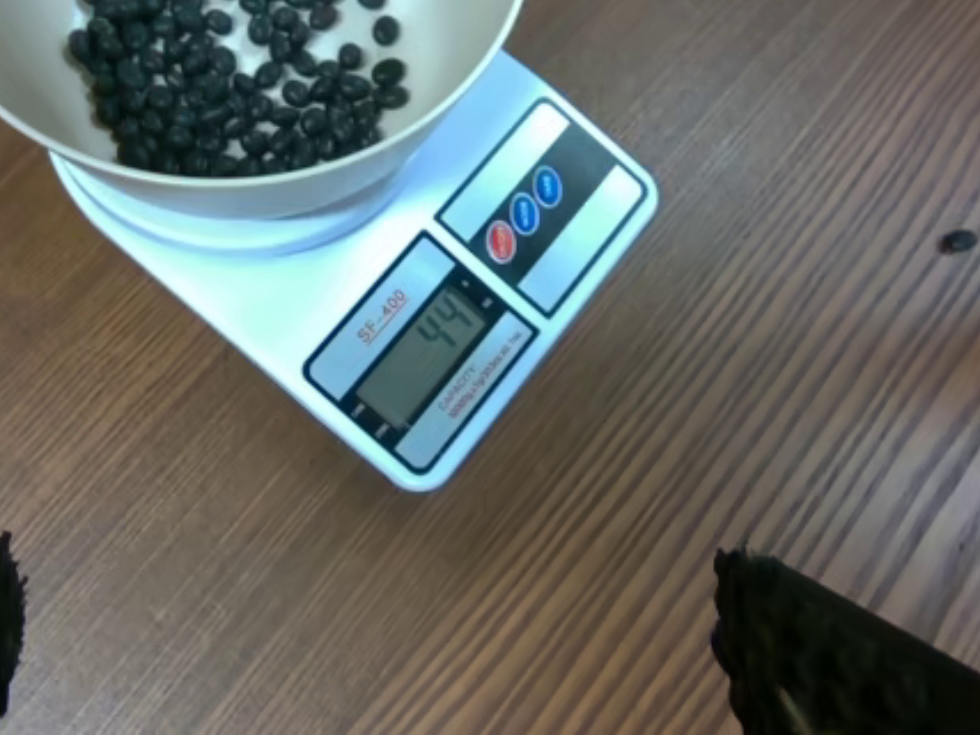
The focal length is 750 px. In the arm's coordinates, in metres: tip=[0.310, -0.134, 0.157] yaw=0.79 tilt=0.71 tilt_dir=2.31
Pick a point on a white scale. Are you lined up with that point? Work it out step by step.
White scale: pixel (395, 299)
Where the gripper would land, going straight down: (361, 544)
Offset right in the image ≈ 0.011 m
Offset up in the image ≈ 0.083 m
Image right, in the arm's axes = (cos(yaw), sin(yaw)) = (cos(0.79), sin(0.79)) = (0.704, 0.710)
Image up, in the arm's axes = (-sin(yaw), cos(yaw)) = (-0.710, 0.704)
Move = offset right × image right + offset up × image up = 0.011 × (0.704, 0.710) + 0.083 × (-0.710, 0.704) = (-0.051, 0.066) m
Goal = tip + move = (0.310, -0.134) + (-0.051, 0.066) = (0.259, -0.068) m
Distance to move = √((-0.051)² + 0.066²) = 0.083 m
Lined up (within 0.02 m)? 0.083 ≥ 0.02, so no
